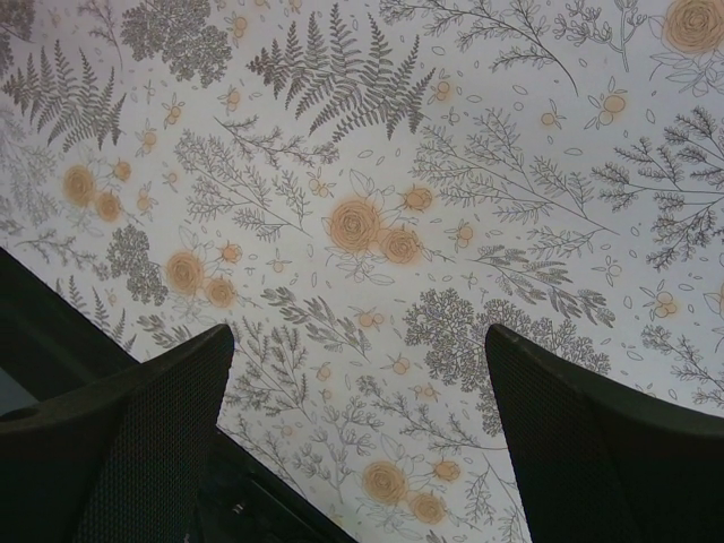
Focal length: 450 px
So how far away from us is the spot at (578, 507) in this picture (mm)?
86
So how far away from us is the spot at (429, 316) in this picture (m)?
0.351
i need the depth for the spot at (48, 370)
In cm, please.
47.7
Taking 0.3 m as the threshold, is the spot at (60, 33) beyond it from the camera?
Yes
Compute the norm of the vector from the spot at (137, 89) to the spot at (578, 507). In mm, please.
460
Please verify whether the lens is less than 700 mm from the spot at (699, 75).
Yes
